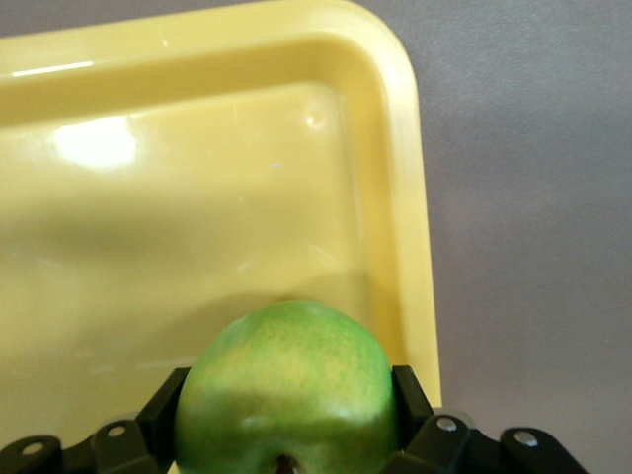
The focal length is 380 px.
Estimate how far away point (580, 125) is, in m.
0.177
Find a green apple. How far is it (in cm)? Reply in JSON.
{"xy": [288, 394], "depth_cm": 10.7}
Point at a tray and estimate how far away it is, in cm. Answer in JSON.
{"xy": [209, 165], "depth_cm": 16.8}
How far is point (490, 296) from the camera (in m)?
0.194
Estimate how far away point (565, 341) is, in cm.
20.2
